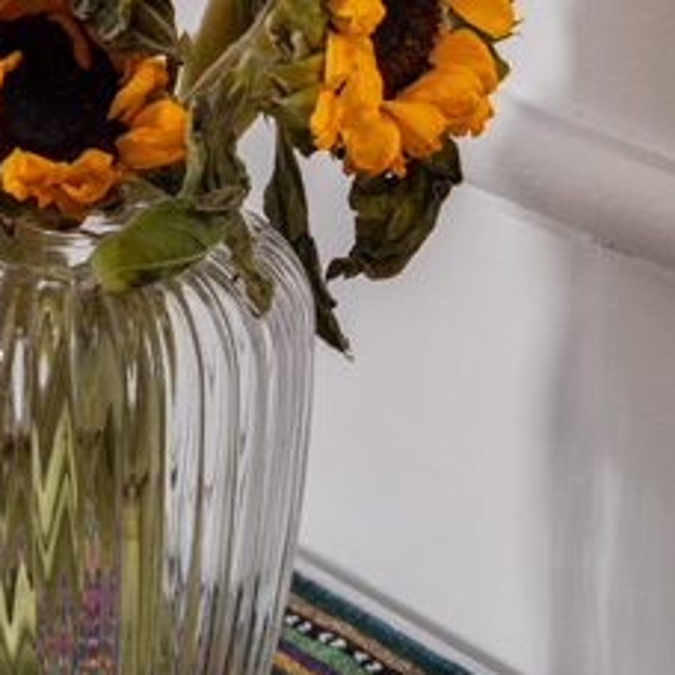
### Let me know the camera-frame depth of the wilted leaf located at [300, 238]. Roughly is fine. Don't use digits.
one thousand five millimetres

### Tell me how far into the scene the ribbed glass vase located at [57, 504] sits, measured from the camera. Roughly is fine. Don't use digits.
nine hundred thirty-seven millimetres

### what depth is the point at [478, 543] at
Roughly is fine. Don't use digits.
one thousand one hundred fifty-six millimetres

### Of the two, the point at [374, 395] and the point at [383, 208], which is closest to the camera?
the point at [383, 208]

